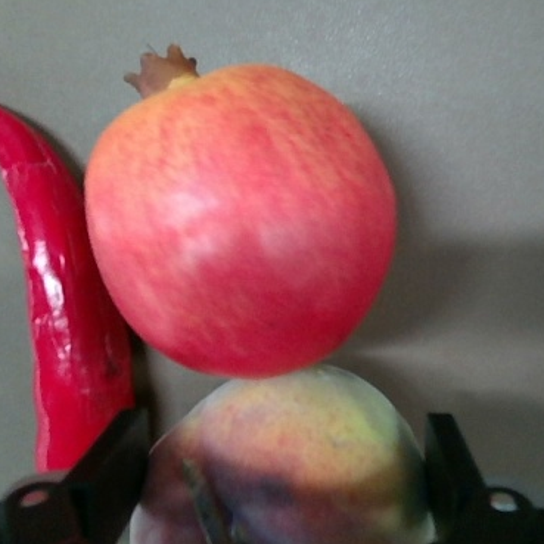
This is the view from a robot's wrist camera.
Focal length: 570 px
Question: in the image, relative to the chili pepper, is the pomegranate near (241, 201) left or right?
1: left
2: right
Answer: 2

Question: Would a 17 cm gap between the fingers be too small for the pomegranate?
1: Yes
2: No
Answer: 2

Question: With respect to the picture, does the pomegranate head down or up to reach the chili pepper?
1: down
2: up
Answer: 1

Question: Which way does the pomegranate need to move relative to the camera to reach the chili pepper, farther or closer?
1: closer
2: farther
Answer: 2

